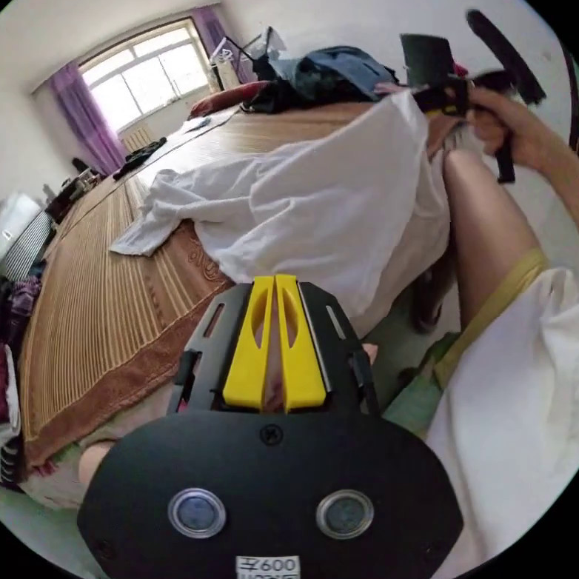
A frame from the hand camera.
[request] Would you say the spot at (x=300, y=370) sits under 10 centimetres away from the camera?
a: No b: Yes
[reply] b
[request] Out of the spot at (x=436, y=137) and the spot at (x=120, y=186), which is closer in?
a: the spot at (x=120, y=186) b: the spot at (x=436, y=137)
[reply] b
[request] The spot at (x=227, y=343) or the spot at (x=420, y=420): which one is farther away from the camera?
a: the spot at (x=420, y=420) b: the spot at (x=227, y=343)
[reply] a
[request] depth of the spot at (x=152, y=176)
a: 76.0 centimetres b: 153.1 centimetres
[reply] a
